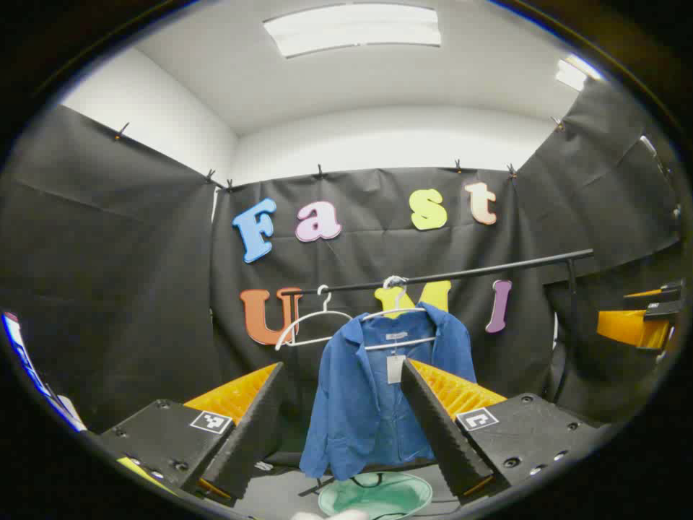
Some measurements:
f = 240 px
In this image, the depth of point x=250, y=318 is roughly 93.1 centimeters.
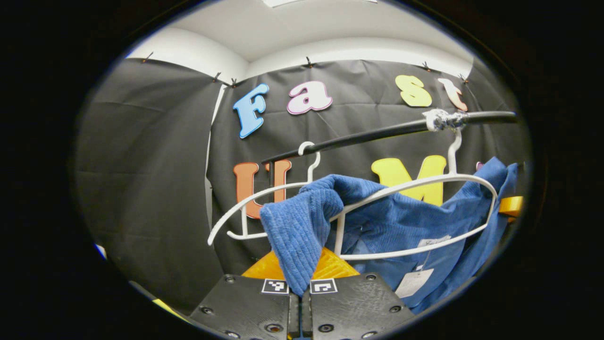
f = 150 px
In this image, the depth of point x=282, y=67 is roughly 72.9 centimeters.
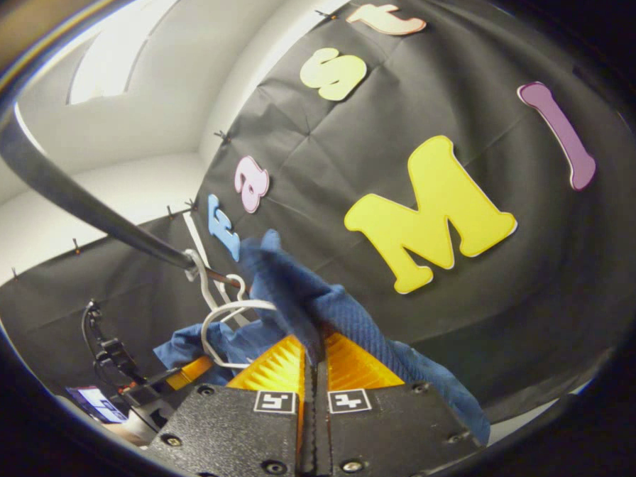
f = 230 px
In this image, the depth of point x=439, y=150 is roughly 39.6 centimeters.
